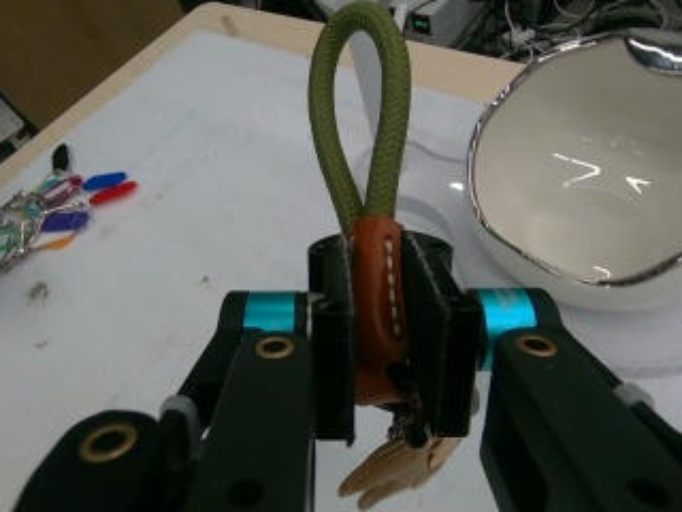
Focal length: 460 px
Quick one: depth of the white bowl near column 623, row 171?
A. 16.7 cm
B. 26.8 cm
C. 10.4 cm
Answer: B
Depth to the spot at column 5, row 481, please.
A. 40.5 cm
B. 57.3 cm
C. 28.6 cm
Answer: C
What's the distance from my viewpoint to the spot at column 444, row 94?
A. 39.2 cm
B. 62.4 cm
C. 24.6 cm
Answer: A
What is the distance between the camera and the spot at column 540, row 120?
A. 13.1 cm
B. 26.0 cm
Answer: B
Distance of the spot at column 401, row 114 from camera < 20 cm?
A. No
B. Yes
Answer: B
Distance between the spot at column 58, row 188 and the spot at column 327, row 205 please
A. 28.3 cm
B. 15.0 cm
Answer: A
